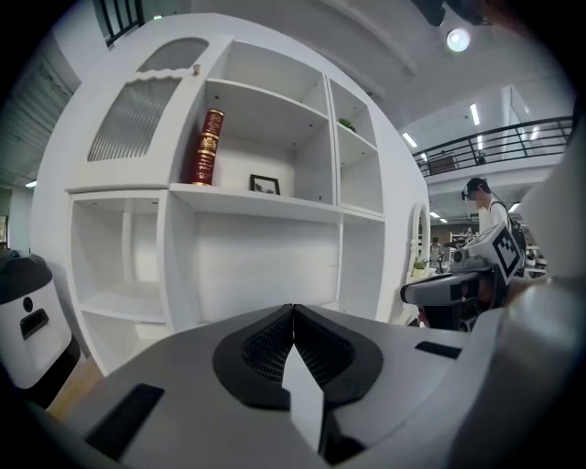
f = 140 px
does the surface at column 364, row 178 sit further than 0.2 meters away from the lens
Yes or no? yes
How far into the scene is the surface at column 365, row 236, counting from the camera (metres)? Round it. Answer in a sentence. The surface at column 365, row 236 lies at roughly 0.60 meters from the camera.
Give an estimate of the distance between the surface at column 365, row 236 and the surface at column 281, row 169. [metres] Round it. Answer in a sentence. The surface at column 281, row 169 lies at a distance from the surface at column 365, row 236 of about 0.49 meters.
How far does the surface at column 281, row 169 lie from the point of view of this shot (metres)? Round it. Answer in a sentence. From the lens, the surface at column 281, row 169 is about 0.56 meters away.
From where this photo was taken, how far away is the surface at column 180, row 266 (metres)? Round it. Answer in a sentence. The z-distance from the camera to the surface at column 180, row 266 is 0.28 meters.
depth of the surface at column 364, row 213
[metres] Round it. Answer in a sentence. Along the camera's viewing axis, the surface at column 364, row 213 is 0.45 meters out.
